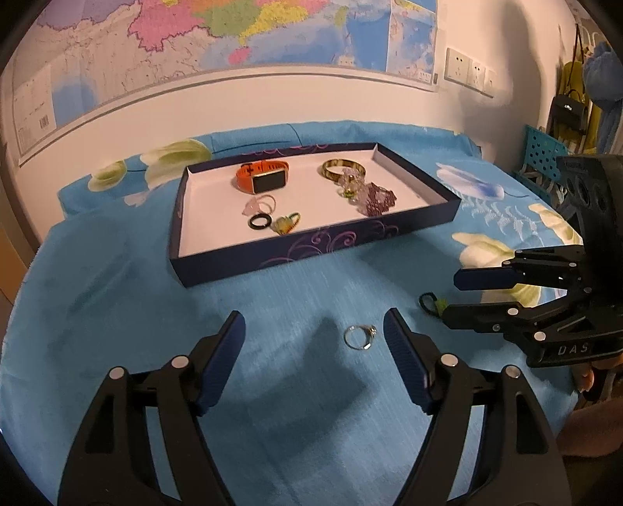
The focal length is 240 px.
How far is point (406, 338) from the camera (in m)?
0.088
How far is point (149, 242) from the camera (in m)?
0.204
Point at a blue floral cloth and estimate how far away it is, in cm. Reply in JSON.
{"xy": [314, 420], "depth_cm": 10.9}
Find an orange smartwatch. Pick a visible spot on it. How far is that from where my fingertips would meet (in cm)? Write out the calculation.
Where the fingertips would meet: pixel (312, 313), depth ≈ 13.1 cm
Orange smartwatch: pixel (263, 176), depth ≈ 26.2 cm
Ahead = object depth − fingertip depth = 26.2 − 13.1 = 13.1 cm
Right of the fingertips ≈ -5.8 cm
Down from the fingertips ≈ -12.0 cm
Total distance = √(ahead² + right² + down²) = √(13.1² + (-5.8)² + (-12.0)²) = 18.7 cm
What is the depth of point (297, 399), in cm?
11.8
